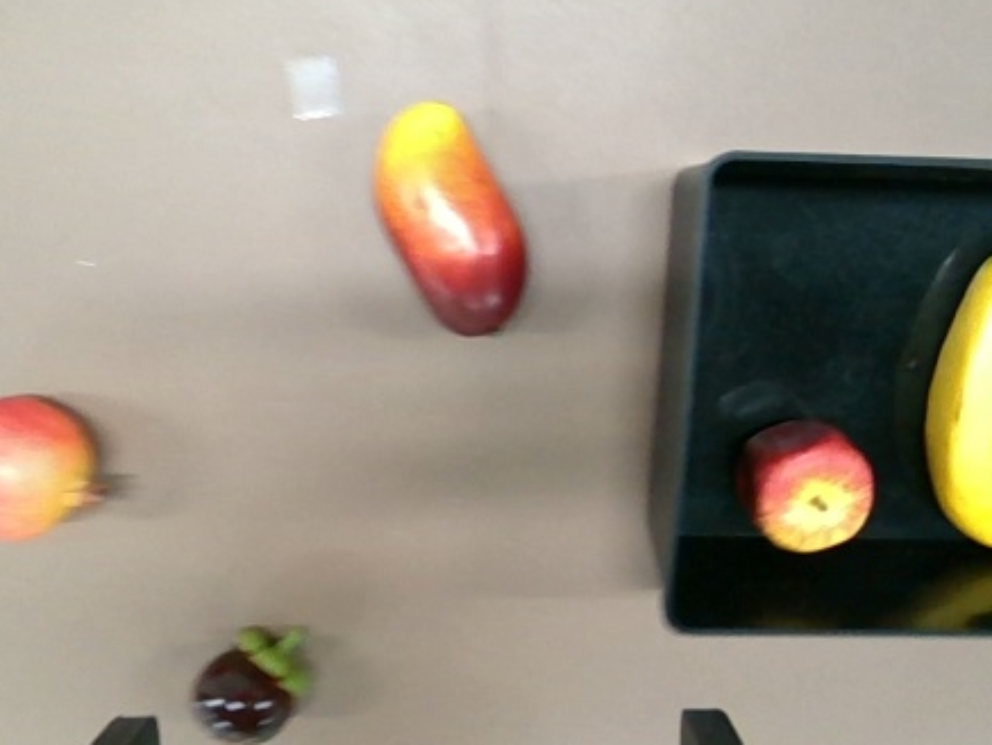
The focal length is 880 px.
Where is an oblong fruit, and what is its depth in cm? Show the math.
Location: (452, 221)
Edge pixels: (395, 117), (504, 324)
Size in pixels = sqrt((504 - 395)^2 + (324 - 117)^2) = 234 px
True size: about 11.9 cm
Depth = focal length * true size / size in pixels = 880 * 11.9 / 234 = 44.8 cm
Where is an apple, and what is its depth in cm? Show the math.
Location: (804, 482)
Edge pixels: (736, 486), (872, 486)
Size in pixels = 872 - 736 = 136 px
True size: about 7.2 cm
Depth = focal length * true size / size in pixels = 880 * 7.2 / 136 = 46.6 cm
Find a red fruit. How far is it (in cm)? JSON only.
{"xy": [12, 464], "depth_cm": 46.2}
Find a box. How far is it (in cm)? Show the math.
Location: (820, 271)
Edge pixels: (924, 631), (926, 161)
Size in pixels = sqrt((926 - 924)^2 + (631 - 161)^2) = 470 px
True size: about 25.3 cm
Depth = focal length * true size / size in pixels = 880 * 25.3 / 470 = 47.4 cm
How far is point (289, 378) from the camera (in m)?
0.514
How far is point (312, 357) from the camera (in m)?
0.511
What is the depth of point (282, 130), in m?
0.475
